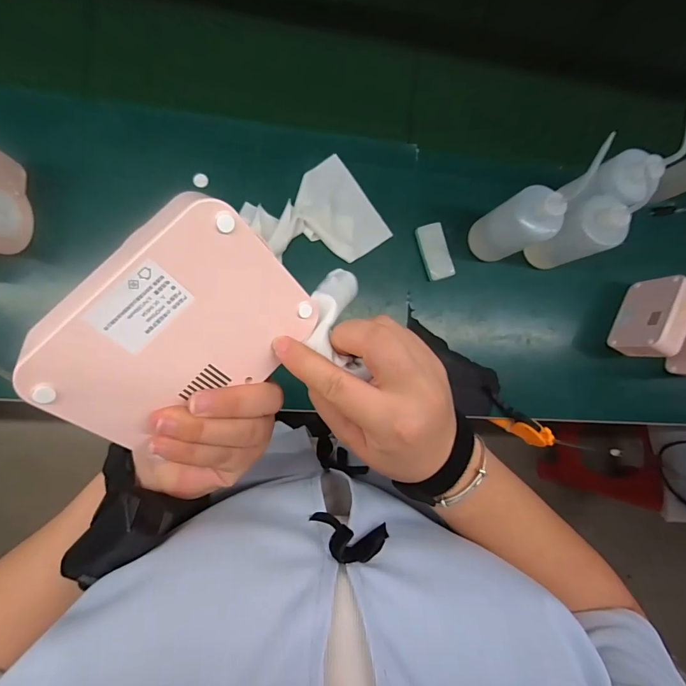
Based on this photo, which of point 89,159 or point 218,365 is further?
point 89,159

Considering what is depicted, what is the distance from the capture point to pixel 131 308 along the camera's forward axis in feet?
0.598

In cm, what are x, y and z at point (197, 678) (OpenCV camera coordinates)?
(-6.3, 14.4, 16.8)

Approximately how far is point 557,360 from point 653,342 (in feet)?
0.451

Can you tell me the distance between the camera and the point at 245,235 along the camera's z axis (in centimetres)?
19.4

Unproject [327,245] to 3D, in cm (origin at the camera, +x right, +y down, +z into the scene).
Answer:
(-2.4, -15.3, 60.4)

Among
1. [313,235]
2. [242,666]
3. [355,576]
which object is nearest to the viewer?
[242,666]

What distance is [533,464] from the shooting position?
1363 millimetres

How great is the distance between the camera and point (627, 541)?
1.415m

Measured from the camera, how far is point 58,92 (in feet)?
1.914

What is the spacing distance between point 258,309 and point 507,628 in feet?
0.731

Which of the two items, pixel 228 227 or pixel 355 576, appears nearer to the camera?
pixel 228 227

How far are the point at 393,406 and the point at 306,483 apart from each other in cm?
11.2

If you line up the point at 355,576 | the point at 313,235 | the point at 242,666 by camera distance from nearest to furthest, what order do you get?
the point at 242,666 < the point at 355,576 < the point at 313,235

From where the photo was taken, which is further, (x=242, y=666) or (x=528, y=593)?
(x=528, y=593)

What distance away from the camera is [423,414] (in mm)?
213

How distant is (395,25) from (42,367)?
2.405 ft

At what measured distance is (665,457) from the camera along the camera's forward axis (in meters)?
0.913

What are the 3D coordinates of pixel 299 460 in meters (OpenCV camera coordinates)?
(-0.037, 0.100, 0.330)

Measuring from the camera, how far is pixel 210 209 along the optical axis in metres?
0.181

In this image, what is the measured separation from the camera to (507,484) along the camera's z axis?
0.292 meters

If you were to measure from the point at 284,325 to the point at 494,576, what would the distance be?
20.3 centimetres

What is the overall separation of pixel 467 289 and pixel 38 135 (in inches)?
28.22
